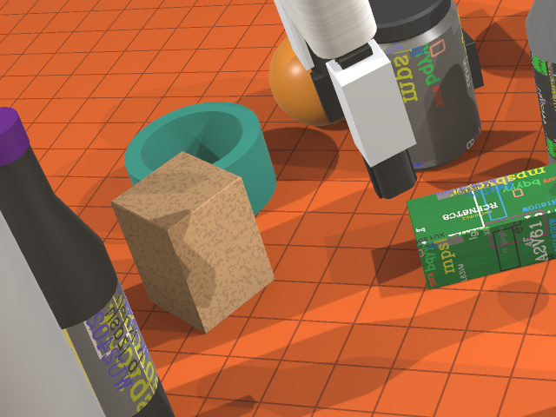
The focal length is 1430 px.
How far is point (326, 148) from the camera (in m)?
1.054
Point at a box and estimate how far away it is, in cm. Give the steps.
Pixel: (194, 240)
Endpoints: (165, 163), (226, 317)
Size in the image = √((226 - 165)² + (317 - 163)²) = 166 px
Physical size ≈ 10.7 cm
Depth = focal length × physical size / size in the image = 1430 × 10.7 / 166 = 92.2 cm
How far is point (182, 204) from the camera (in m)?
0.888
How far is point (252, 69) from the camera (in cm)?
117.5
